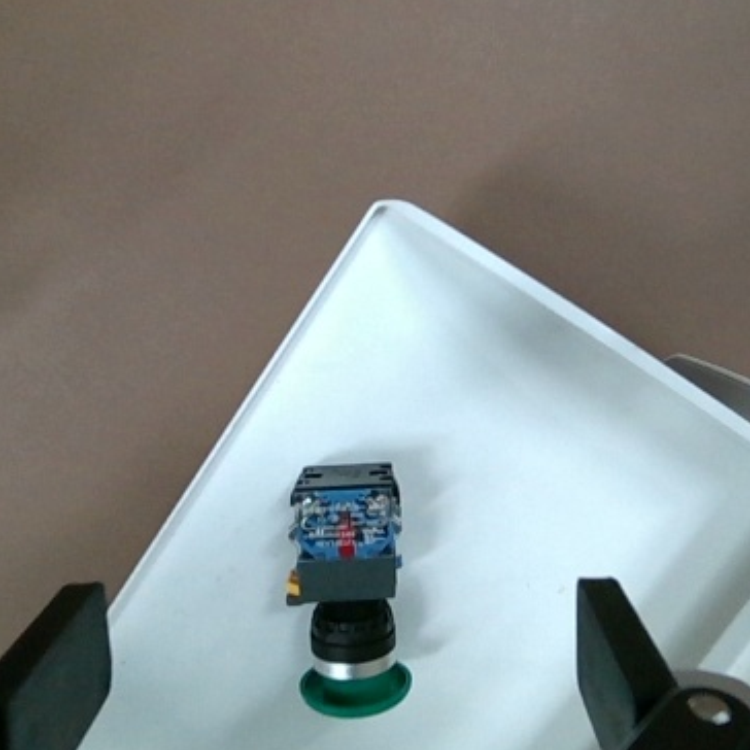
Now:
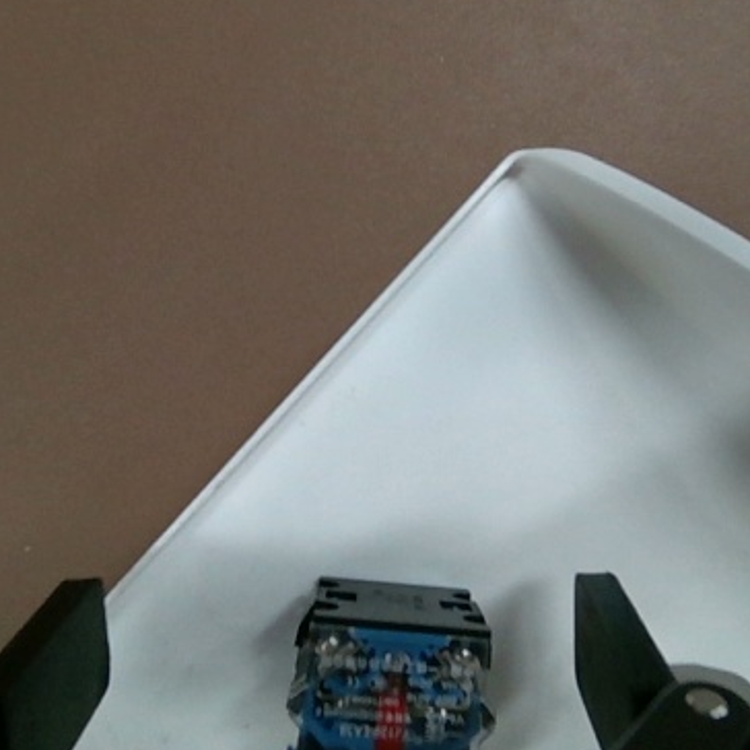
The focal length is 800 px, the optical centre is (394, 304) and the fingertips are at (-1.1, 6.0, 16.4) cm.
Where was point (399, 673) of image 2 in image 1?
[345, 511]
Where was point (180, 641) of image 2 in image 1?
[229, 515]
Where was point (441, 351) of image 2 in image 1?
[352, 325]
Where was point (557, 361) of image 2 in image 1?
[422, 320]
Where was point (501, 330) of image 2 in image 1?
[386, 306]
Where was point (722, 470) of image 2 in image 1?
[521, 361]
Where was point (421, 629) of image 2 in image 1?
[355, 487]
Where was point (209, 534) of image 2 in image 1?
[236, 453]
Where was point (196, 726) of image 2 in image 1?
[247, 558]
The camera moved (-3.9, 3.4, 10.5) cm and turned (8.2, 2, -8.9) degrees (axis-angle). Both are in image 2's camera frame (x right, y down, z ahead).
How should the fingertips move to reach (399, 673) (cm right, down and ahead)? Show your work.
Match in image 1: (345, 511)
Lens distortion: small
With the camera's turn undone = (345, 511) rotated by (-8.2, -2, 8.9) degrees = (272, 626)
Disparity in x = 272 − 399 = -127 px
Pixels from centre = 272 − 394 = -122 px
Depth = (focal length × move right − pixels from centre × move ahead) / disparity = (800 × (-3.9) − (-122) × 10.5) / (-127) = (-3120 − (-1281)) / (-127) = -1839 / (-127) = 14.5 cm
Right of the camera = (x − centre x) × depth / focal length = (399 − 394) × 14.5 / 800 = 0.1 cm
Down from the camera = (y − centre y) × depth / focal length = (673 − 304) × 14.5 / 800 = 6.7 cm
Offset = (right, down, depth) − fingertips = (0.1, 6.7, 14.5) − (-1.1, 6.0, 16.4) = (1.2, 0.7, -1.9) cm
Between the fingers? yes
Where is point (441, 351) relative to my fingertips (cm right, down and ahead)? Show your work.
Match in image 1: (352, 325)
Lens distortion: small
With the camera's turn undone = (352, 325) rotated by (-8.2, -2, 8.9) degrees = (311, 431)
Disparity in x = 311 − 441 = -130 px
Pixels from centre = 311 − 394 = -83 px
Depth = (focal length × move right − pixels from centre × move ahead) / disparity = (800 × (-3.9) − (-83) × 10.5) / (-130) = (-3120 − (-871.5)) / (-130) = -2248.5 / (-130) = 17.3 cm
Right of the camera = (x − centre x) × depth / focal length = (441 − 394) × 17.3 / 800 = 1.0 cm
Down from the camera = (y − centre y) × depth / focal length = (351 − 304) × 17.3 / 800 = 1.0 cm
Offset = (right, down, depth) − fingertips = (1.0, 1.0, 17.3) − (-1.1, 6.0, 16.4) = (2.1, -5.0, 0.9) cm
Between the fingers? no
